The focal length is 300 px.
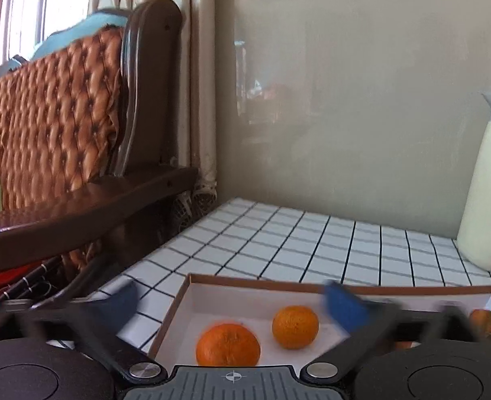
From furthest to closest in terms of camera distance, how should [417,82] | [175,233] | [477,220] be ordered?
[175,233], [417,82], [477,220]

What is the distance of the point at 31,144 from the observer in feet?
1.835

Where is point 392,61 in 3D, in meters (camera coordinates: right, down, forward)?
(0.258, -0.242, 0.444)

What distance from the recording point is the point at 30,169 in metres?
0.554

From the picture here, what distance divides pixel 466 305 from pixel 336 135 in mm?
371

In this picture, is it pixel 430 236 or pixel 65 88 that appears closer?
pixel 430 236

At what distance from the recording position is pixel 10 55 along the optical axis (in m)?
1.194

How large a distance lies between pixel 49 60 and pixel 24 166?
25.7 centimetres

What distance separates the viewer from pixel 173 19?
1.629 feet

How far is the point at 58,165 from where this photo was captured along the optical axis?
0.504 m

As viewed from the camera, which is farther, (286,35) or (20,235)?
(286,35)

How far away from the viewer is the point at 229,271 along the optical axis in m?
0.356

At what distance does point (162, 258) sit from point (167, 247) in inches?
1.06

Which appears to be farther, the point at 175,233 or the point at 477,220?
the point at 175,233

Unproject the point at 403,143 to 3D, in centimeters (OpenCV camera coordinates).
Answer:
(28.0, -10.1, 47.7)

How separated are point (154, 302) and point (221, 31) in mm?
523

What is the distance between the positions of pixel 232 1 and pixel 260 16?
0.239 ft

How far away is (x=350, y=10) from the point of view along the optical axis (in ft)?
1.457

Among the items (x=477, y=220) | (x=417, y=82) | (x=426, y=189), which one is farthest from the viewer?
(x=426, y=189)

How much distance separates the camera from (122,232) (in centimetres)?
45.3

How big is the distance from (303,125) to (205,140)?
0.195m

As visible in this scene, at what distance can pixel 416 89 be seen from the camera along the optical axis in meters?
0.441

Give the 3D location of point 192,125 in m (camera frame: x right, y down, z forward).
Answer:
(-0.104, -0.148, 0.585)
